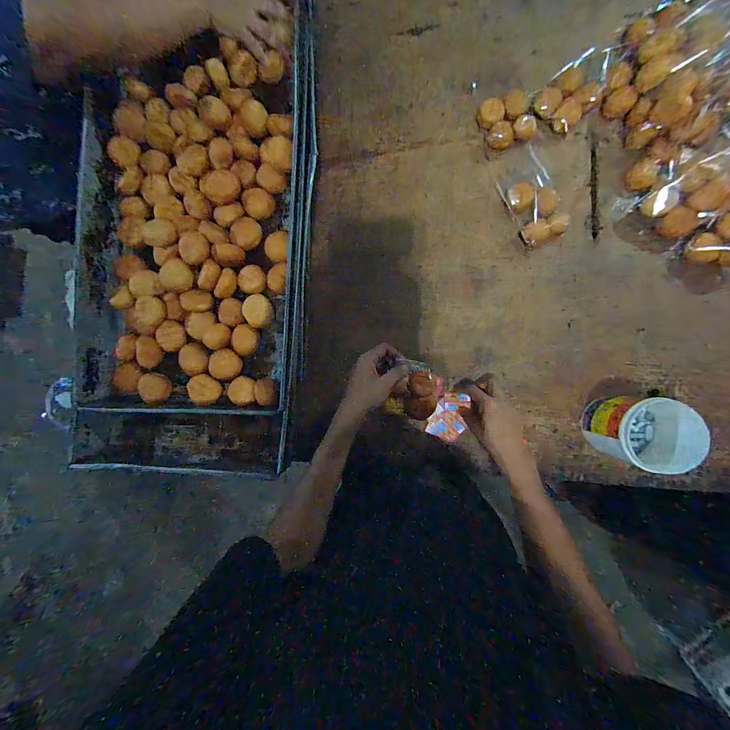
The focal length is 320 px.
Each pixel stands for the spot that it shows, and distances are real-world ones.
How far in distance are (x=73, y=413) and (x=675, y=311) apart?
103.9cm

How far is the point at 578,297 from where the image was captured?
0.606m

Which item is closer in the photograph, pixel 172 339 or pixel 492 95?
pixel 172 339

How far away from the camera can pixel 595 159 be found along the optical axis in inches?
24.48

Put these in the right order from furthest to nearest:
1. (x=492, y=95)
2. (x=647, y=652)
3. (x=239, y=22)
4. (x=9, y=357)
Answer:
(x=492, y=95)
(x=239, y=22)
(x=647, y=652)
(x=9, y=357)

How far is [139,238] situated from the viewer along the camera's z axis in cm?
54.8

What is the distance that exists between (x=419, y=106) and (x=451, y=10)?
0.227m

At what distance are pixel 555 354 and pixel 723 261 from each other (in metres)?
0.322

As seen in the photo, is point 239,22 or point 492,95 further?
point 492,95

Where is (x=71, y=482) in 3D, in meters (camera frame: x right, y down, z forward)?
(-0.416, 0.167, 0.450)

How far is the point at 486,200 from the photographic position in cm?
62.9

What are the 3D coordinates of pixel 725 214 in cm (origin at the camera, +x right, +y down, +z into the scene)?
(61.8, -25.9, 54.4)

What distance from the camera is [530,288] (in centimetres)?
61.9

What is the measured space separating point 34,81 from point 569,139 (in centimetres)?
92.2

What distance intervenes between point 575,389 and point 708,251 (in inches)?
13.01

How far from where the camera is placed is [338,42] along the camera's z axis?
667 millimetres

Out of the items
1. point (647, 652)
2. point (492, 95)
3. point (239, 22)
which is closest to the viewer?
point (647, 652)

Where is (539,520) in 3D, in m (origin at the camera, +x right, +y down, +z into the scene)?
(0.249, 0.221, 0.451)

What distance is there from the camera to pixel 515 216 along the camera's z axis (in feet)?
2.007

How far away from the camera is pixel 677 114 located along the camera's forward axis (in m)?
0.548

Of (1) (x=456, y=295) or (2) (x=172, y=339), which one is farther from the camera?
(1) (x=456, y=295)

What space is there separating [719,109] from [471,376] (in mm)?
595

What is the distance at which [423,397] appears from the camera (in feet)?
1.659
